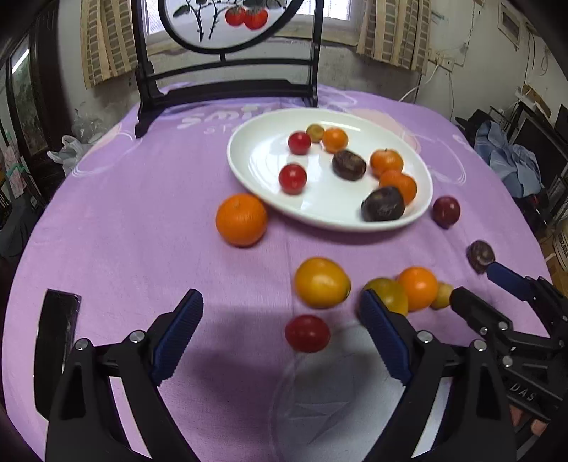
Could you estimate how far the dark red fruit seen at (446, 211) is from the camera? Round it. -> 20 cm.
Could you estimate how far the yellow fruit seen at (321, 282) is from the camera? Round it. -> 14 cm.
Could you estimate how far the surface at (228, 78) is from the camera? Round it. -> 82 cm.
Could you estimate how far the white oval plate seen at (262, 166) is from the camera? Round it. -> 25 cm.
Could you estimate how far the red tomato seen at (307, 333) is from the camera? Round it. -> 13 cm.
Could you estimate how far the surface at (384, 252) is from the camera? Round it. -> 19 cm.
